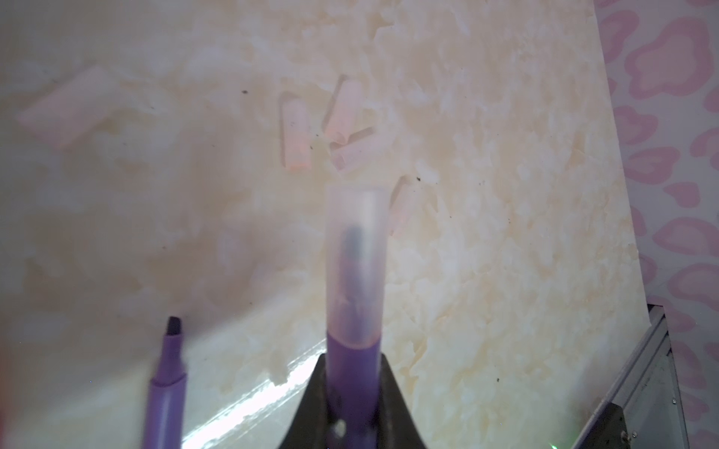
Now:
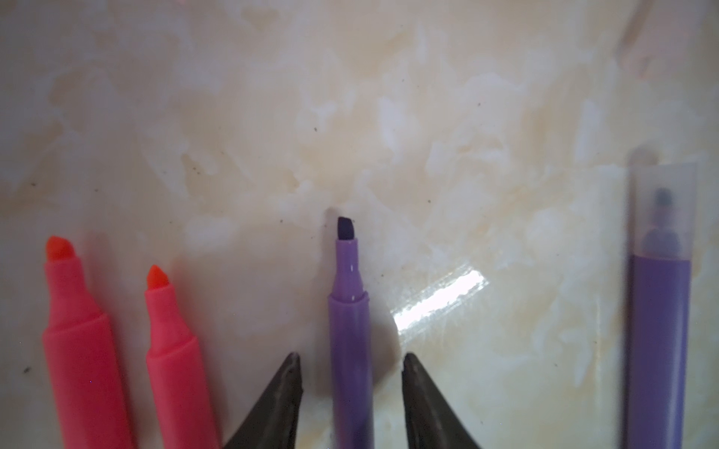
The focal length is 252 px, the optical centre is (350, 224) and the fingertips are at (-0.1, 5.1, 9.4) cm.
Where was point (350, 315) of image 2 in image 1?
[165, 396]
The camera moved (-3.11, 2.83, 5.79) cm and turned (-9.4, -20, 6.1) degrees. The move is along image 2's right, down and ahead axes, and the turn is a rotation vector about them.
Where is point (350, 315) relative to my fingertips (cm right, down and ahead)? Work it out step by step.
Match in image 1: (165, 396)
Lens distortion: small
With the camera's turn undone = (165, 396) rotated by (9.4, 20, -6.1) degrees = (298, 332)
Shift in x = 298 − 350 = -52 px
Pixels from centre = 298 − 350 = -52 px
Depth = (focal length × move right − pixels from centre × move ahead) ÷ shift = (252 × (-3.11) − (-52) × 5.79) ÷ (-52) = (-783.72 − (-301.08)) ÷ (-52) = -482.64 ÷ (-52) = 9.3 cm
Right of the camera ≈ 0.0 cm
Down from the camera ≈ 3.1 cm
Offset = (right, down, depth) − fingertips = (0.0, 3.1, 9.3) − (-0.1, 5.1, 9.4) = (0.1, -2.0, -0.1) cm
Between the fingers? maybe
